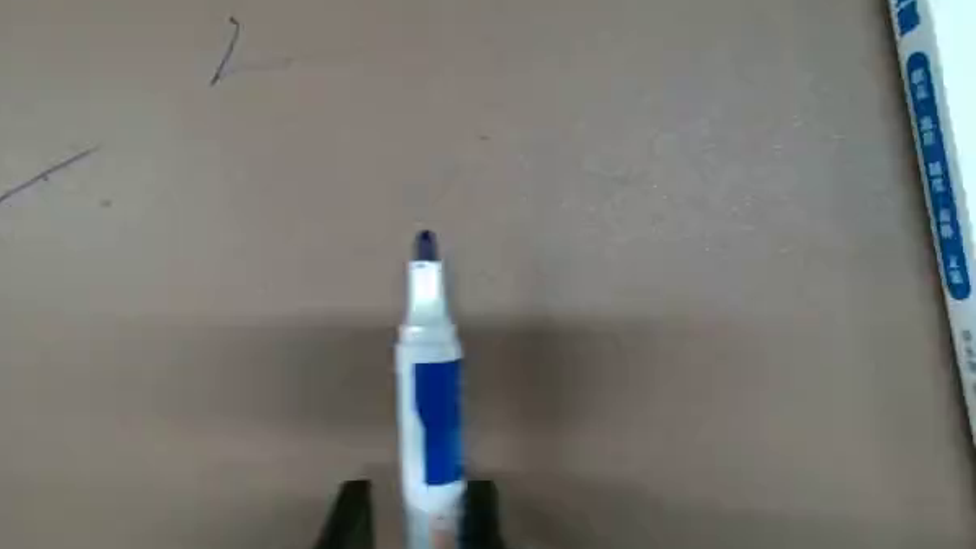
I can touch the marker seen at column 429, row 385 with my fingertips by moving 2 millimeters right, 31 millimeters up and 2 millimeters forward.
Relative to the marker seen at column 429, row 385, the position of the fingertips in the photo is lower.
